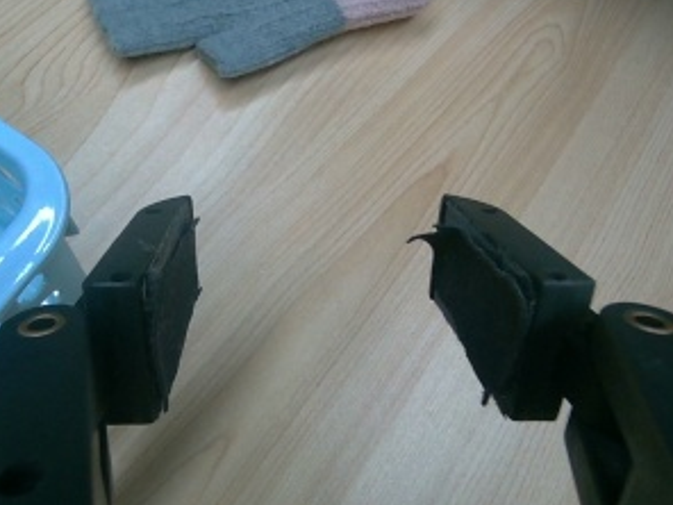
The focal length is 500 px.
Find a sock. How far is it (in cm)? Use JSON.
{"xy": [253, 14], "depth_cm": 22.9}
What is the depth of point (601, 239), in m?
0.213
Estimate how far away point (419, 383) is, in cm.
17.9
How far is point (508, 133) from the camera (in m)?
0.230
